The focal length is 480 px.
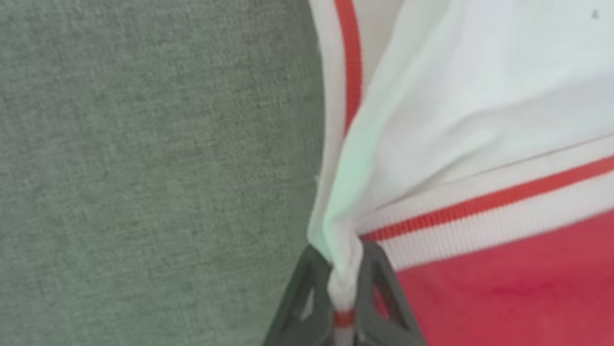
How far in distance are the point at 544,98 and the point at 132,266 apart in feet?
0.367

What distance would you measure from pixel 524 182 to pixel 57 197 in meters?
0.117

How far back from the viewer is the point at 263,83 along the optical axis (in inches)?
4.83

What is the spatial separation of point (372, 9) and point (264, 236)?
63 mm

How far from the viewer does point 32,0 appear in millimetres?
117

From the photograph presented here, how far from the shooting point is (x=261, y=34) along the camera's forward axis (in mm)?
121

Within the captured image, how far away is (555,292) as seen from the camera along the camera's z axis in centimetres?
13.5

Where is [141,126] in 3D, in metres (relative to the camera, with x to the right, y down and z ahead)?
(-0.039, -0.011, 0.121)

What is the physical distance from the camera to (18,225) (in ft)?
0.400

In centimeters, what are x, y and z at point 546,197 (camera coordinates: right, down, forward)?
(6.4, 0.6, 12.4)

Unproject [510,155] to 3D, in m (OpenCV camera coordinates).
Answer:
(0.053, -0.004, 0.121)

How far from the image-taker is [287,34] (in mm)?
122

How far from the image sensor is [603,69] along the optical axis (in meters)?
0.117

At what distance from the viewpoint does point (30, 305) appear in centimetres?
12.4

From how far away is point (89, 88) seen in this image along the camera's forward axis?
0.392 ft

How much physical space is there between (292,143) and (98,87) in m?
0.047

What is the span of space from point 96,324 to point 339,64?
0.090 m

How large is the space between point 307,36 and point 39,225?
0.080m
